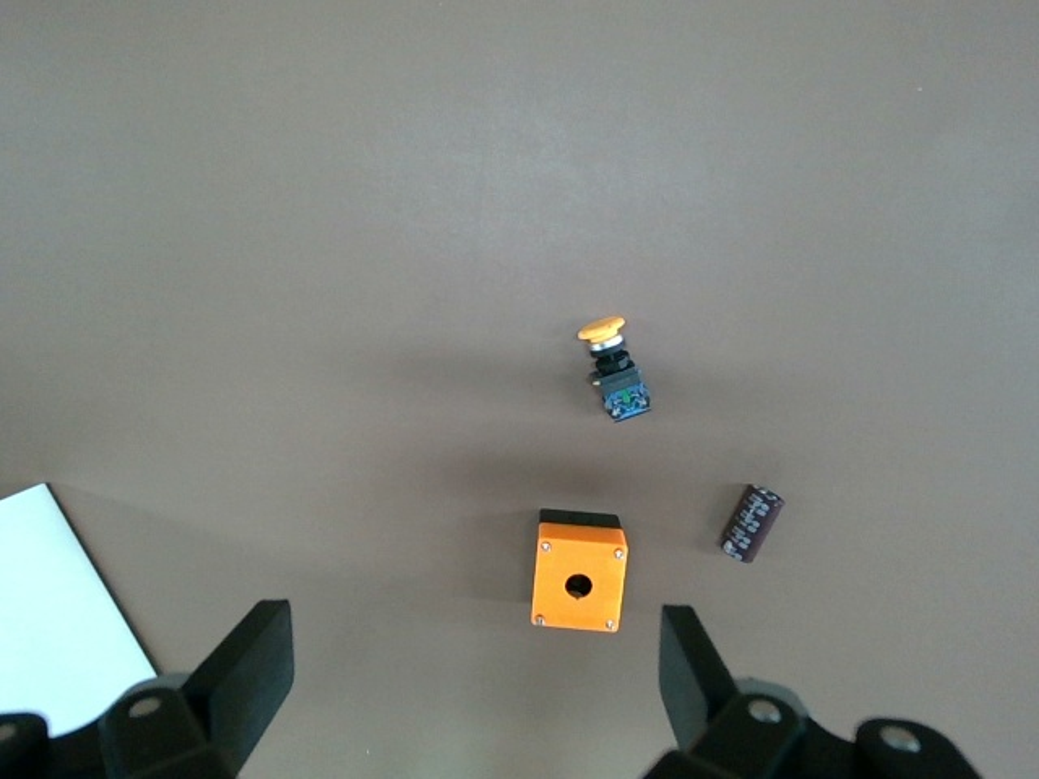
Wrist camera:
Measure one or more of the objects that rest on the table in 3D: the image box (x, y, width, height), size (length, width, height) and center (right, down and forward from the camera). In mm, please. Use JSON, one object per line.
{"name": "yellow push button switch", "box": [531, 510, 97, 123], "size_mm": [80, 72, 63], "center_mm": [50, 151, 536]}
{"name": "black cylindrical capacitor", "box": [721, 484, 63, 79], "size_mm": [64, 28, 27], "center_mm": [198, 114, 539]}

